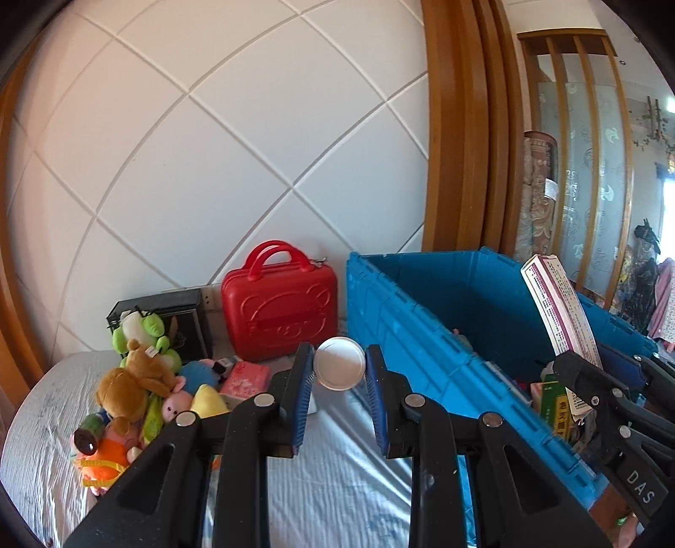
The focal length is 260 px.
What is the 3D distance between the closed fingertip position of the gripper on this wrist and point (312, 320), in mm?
525

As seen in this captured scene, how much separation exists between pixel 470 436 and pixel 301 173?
0.71 m

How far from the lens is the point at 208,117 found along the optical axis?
0.51 metres

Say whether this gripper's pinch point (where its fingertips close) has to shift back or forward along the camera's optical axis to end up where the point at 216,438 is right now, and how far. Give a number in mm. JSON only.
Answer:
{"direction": "back", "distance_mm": 69}

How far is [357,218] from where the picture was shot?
776 millimetres

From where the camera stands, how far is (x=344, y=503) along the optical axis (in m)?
0.31

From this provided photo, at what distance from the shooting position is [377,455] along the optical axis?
15.51 inches

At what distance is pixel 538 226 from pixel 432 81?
0.82 metres

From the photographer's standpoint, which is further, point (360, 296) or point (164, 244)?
point (164, 244)

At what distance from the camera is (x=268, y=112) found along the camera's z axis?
1.837ft

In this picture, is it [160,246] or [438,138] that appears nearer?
[160,246]

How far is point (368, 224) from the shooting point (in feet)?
2.62

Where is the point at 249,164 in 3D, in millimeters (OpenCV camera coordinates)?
(-228, -317, 599)

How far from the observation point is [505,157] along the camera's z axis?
0.72 m

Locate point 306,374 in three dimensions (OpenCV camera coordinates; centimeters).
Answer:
(-1.2, 3.5, 9.8)

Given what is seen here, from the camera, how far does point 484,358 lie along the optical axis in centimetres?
60.8

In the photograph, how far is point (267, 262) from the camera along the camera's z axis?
2.213ft

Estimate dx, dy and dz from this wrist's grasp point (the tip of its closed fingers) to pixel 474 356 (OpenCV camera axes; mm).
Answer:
(133, 34, 89)

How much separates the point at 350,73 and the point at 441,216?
1.763ft

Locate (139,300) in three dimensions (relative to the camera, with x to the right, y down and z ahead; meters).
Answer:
(-0.535, 0.041, 0.557)

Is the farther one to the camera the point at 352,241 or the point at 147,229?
the point at 352,241

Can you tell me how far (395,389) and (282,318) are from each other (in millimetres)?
548

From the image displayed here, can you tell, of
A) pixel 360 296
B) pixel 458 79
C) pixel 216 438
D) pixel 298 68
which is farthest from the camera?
pixel 458 79

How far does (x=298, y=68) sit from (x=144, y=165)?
0.49 m

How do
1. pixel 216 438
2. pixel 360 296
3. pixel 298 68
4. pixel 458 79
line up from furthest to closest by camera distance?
pixel 458 79, pixel 298 68, pixel 360 296, pixel 216 438

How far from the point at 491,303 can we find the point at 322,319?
1.469ft

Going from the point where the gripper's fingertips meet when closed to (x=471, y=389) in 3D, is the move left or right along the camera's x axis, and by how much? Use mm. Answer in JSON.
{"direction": "right", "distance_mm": 124}
